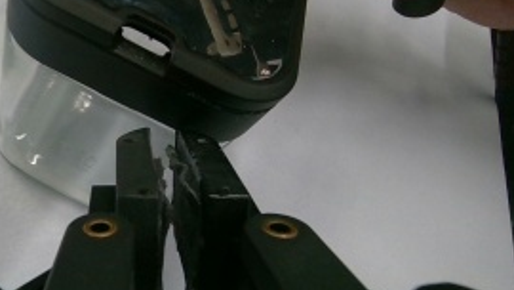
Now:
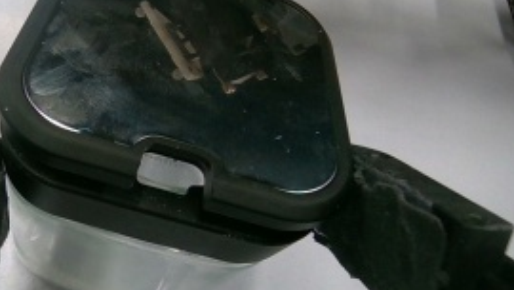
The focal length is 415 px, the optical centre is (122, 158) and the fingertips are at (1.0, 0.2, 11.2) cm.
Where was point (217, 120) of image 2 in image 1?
[191, 12]
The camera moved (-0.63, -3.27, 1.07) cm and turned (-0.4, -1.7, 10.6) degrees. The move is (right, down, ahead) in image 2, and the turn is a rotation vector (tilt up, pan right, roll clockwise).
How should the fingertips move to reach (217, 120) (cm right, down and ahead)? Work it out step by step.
Same point in image 1: (191, 12)
Lens distortion: small
Without the rotation = (191, 12) rotated by (0.4, 1.7, -10.6) degrees = (175, -3)
Parallax in y = -3 - 120 = -123 px
Pixels from centre = -3 - 158 = -161 px
Depth = (focal length · move down - pixels from centre · move ahead) / parallax = (415 · (-3.27) - (-161) · 1.07) / (-123) = (-1357.05 - (-172.27)) / (-123) = -1184.78 / (-123) = 9.6 cm
Right of the camera = (x - centre x) · depth / focal length = (217 - 122) · 9.6 / 415 = 2.2 cm
Down from the camera = (y - centre y) · depth / focal length = (120 - 158) · 9.6 / 415 = -0.9 cm
Offset = (right, down, depth) - fingertips = (2.2, -0.9, 9.6) - (1.0, 0.2, 11.2) = (1.2, -1.1, -1.6) cm
If I closed now, would that point be between the fingertips? maybe
